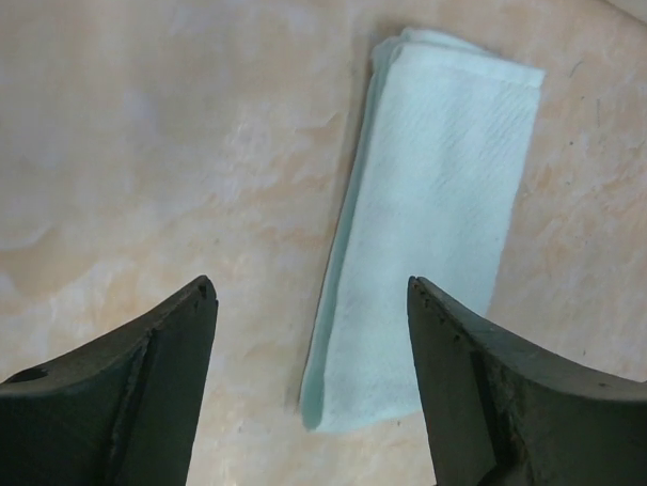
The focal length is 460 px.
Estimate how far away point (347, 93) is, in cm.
24.9
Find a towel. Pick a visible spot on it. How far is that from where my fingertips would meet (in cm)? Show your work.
Where the fingertips would meet: pixel (310, 289), depth: about 14.9 cm
Towel: pixel (452, 98), depth: about 26.2 cm
Ahead = object depth - fingertip depth = 26.2 - 14.9 = 11.3 cm
Right of the fingertips: about 8.1 cm
Down from the fingertips: about -9.4 cm
Straight-line distance = sqrt(ahead^2 + right^2 + down^2) = sqrt(11.3^2 + 8.1^2 + (-9.4)^2) = 16.8 cm
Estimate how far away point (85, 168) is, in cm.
19.3
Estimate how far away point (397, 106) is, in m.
0.250
